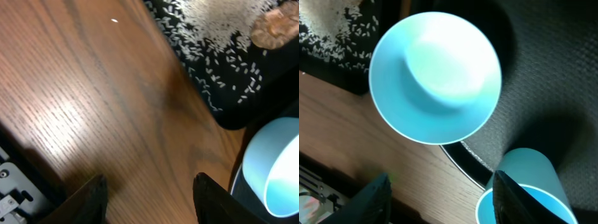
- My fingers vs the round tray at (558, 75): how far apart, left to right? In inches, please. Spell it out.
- right by four inches
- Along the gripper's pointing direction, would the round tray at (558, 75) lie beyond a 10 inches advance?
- no
